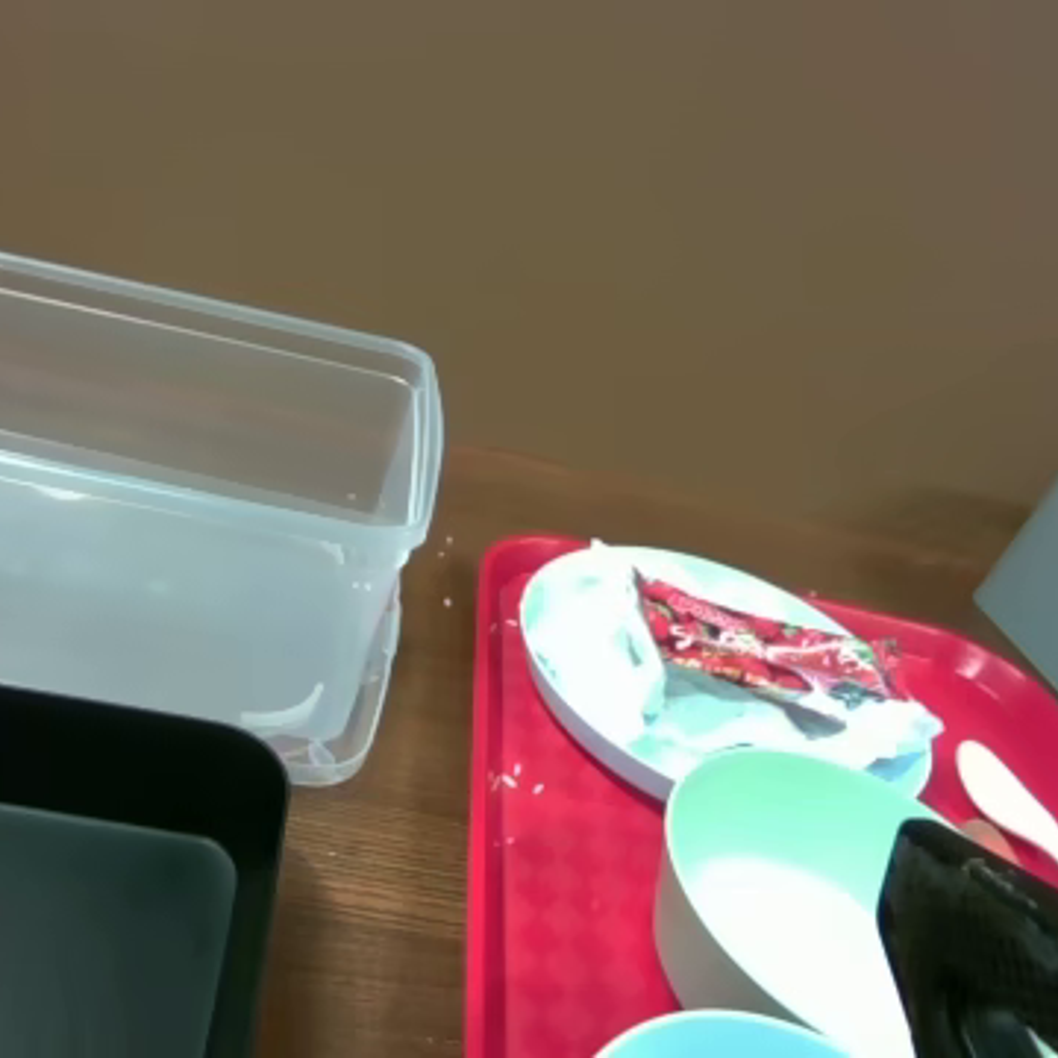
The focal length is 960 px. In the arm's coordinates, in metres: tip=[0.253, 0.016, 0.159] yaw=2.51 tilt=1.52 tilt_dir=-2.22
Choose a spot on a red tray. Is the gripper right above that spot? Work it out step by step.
Red tray: pixel (565, 983)
Going straight down, the gripper lands: below the image
Gap right in the image ≈ 0.084 m
Gap up in the image ≈ 0.119 m
Image right, in the arm's axes = (cos(yaw), sin(yaw)) = (cos(2.51), sin(2.51)) = (-0.807, 0.590)
Image up, in the arm's axes = (-sin(yaw), cos(yaw)) = (-0.590, -0.807)
Move = gap right * image right + gap up * image up = 0.084 * (-0.807, 0.590) + 0.119 * (-0.590, -0.807) = (-0.138, -0.046) m
Target = tip + move = (0.253, 0.016) + (-0.138, -0.046) = (0.115, -0.030) m
Distance to move = sqrt((-0.138)^2 + (-0.046)^2) = 0.145 m
Lined up (within 0.02 m)? 0.145 >= 0.02, so no
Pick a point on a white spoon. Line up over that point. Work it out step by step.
White spoon: pixel (1003, 797)
Going straight down, the gripper lands: below the image
Gap right in the image ≈ 0.293 m
Gap up in the image ≈ 0.233 m
Image right, in the arm's axes = (cos(yaw), sin(yaw)) = (cos(2.51), sin(2.51)) = (-0.807, 0.590)
Image up, in the arm's axes = (-sin(yaw), cos(yaw)) = (-0.590, -0.807)
Move = gap right * image right + gap up * image up = 0.293 * (-0.807, 0.590) + 0.233 * (-0.590, -0.807) = (-0.374, -0.015) m
Target = tip + move = (0.253, 0.016) + (-0.374, -0.015) = (-0.121, 0.001) m
Distance to move = sqrt((-0.374)^2 + (-0.015)^2) = 0.374 m
Already lined up (within 0.02 m)? 0.374 >= 0.02, so no
